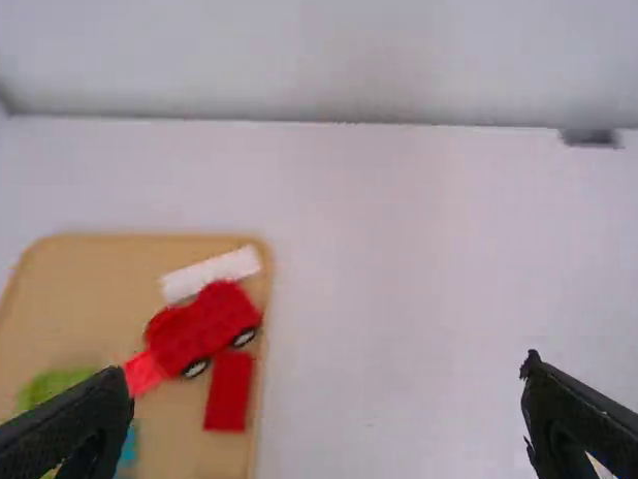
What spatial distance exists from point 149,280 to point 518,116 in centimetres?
48.2

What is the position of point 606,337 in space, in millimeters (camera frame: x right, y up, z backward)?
(266, -90, -365)

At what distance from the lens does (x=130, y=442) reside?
1.095 ft

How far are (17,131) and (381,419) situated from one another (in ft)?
1.875

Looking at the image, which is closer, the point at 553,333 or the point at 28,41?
the point at 553,333

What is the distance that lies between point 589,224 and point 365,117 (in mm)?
291

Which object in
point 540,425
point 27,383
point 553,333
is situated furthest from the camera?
point 553,333

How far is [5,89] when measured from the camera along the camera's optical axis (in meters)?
0.540

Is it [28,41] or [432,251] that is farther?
[28,41]

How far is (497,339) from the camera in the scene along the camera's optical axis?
0.369 m

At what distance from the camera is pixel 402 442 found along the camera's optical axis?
33.1 cm

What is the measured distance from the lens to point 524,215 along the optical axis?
0.433m

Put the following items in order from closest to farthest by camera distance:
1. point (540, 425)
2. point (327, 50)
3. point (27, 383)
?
1. point (540, 425)
2. point (27, 383)
3. point (327, 50)

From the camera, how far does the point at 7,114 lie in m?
0.551

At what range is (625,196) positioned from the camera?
43.9 centimetres

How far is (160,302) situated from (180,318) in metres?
0.052

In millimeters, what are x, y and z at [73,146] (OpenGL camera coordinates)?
(-312, 119, -514)

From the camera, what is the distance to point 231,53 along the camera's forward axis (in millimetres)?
466

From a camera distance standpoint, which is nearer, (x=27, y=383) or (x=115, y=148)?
(x=27, y=383)

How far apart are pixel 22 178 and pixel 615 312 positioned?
0.671m

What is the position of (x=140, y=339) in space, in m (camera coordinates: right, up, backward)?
(-0.168, -0.094, -0.381)

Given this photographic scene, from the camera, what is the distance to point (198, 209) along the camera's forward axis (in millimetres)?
456

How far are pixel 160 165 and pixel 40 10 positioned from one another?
200 mm
